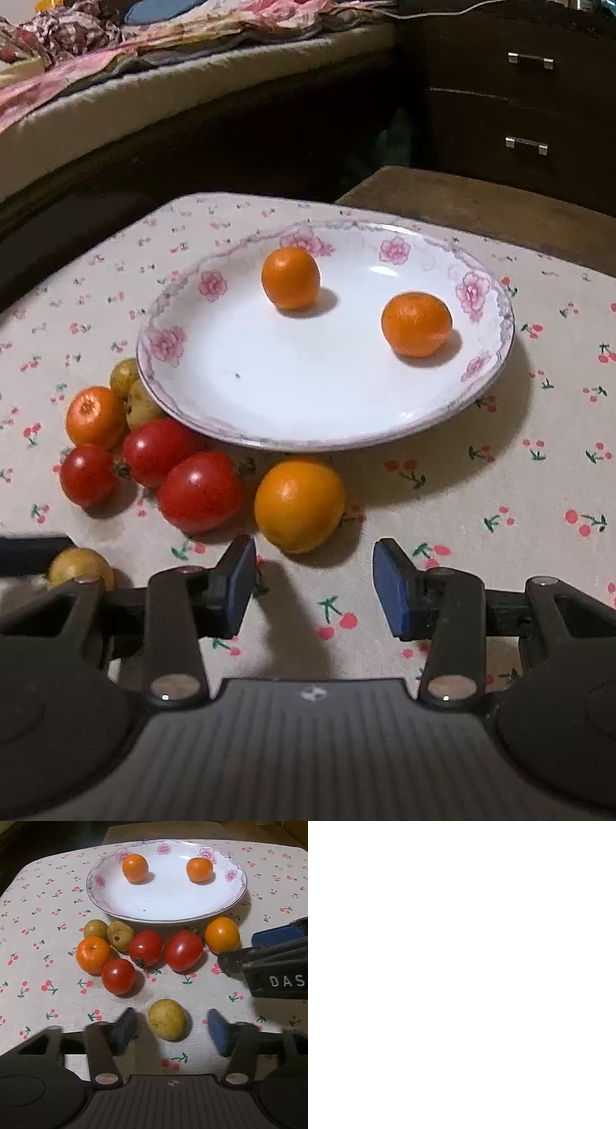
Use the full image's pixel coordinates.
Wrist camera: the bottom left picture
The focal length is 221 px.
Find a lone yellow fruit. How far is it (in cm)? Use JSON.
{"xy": [166, 1018], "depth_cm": 14.7}
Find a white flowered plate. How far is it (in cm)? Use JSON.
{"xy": [168, 909], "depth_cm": 23.5}
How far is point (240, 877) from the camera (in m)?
0.235
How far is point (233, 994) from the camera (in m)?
0.182
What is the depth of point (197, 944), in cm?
18.4
